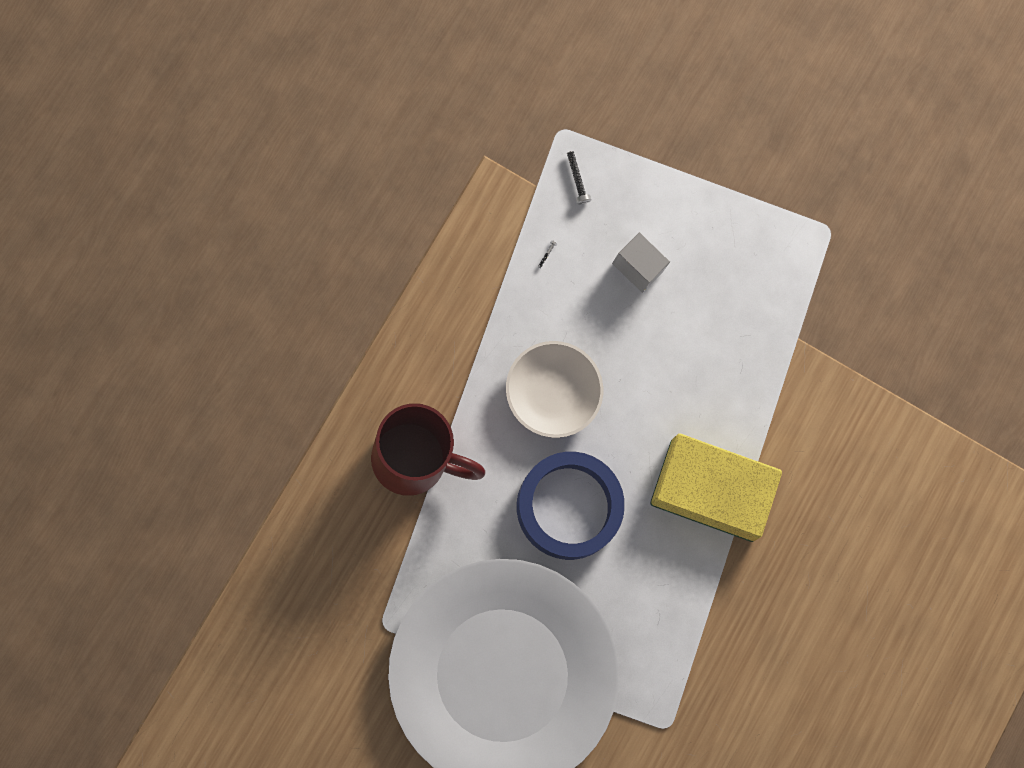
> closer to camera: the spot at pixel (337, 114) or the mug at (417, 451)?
The mug at (417, 451).
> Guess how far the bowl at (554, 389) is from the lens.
213 centimetres.
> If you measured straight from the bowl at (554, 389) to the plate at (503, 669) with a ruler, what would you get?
28 centimetres.
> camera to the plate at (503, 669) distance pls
208 centimetres.
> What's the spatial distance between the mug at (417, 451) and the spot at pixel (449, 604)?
15 centimetres.
